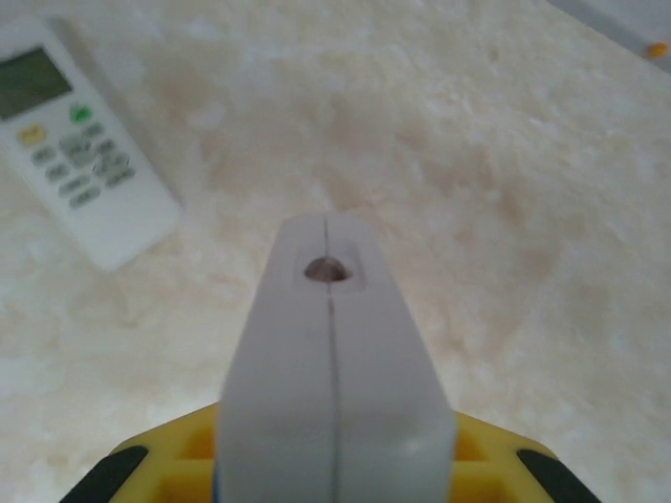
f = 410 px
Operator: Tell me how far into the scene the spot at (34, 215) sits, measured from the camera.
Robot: 21.7 centimetres
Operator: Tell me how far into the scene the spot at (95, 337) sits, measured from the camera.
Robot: 22.5 centimetres
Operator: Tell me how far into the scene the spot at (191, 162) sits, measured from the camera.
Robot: 25.3 centimetres
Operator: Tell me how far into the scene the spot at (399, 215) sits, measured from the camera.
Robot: 31.1 centimetres
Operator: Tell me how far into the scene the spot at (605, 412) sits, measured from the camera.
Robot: 38.8 centimetres
